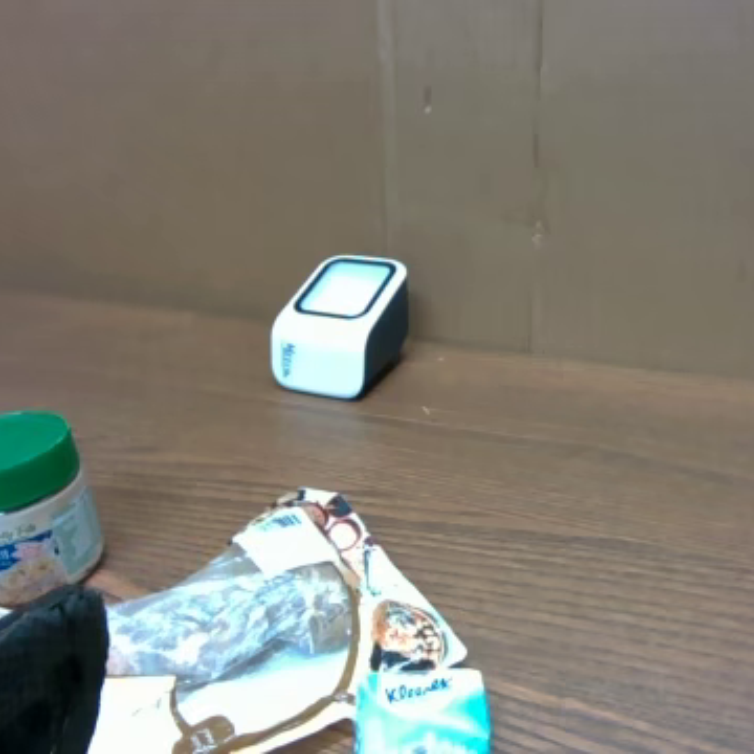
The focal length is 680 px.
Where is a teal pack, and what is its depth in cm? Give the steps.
Location: (419, 708)
Edge pixels: (357, 711), (486, 711)
Size in the image = 486 - 357 = 129 px
True size ≈ 5.1 cm
Distance from the camera = focal length * true size / size in the image = 680 * 5.1 / 129 = 26.9 cm
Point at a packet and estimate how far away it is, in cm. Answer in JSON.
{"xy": [244, 656], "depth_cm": 30.2}
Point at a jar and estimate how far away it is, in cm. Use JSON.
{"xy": [1, 470], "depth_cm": 32.7}
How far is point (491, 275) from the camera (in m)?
0.64
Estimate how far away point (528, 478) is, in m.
0.46
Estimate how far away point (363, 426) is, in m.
0.53
